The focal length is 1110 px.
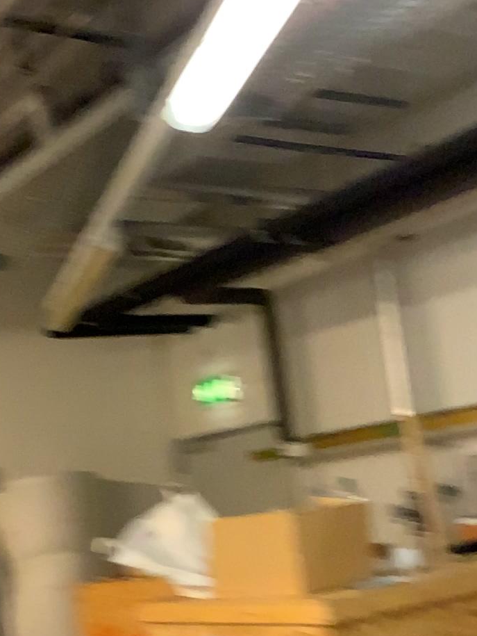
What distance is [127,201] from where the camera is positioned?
3968 millimetres

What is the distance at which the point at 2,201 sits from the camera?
158 inches

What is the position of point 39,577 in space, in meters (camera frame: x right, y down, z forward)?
(-0.90, 1.16, 4.89)

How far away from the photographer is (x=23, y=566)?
489cm

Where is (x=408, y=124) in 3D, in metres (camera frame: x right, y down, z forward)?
(0.60, -0.69, 4.01)

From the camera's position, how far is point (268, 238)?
498 centimetres

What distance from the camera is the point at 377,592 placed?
3.33 m

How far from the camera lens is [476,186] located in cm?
430

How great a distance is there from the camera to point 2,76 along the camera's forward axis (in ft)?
13.6

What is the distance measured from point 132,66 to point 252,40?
5.37ft

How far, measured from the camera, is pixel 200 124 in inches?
128

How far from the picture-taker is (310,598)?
3.40 metres

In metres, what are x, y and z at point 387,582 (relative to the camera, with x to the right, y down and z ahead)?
(0.45, 0.80, 3.36)
